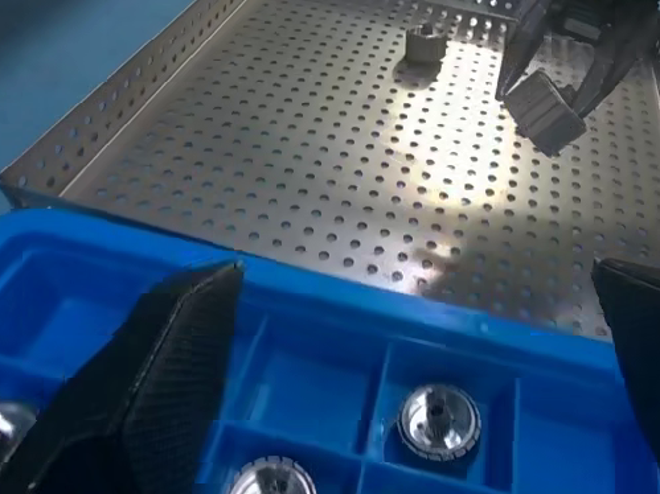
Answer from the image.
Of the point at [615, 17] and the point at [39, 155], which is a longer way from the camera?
The point at [39, 155].
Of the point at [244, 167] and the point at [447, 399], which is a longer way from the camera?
The point at [244, 167].
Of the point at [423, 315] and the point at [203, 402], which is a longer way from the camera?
The point at [423, 315].
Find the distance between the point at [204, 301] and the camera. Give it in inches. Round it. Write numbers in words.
Three inches.
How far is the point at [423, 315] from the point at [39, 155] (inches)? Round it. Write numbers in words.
Ten inches.
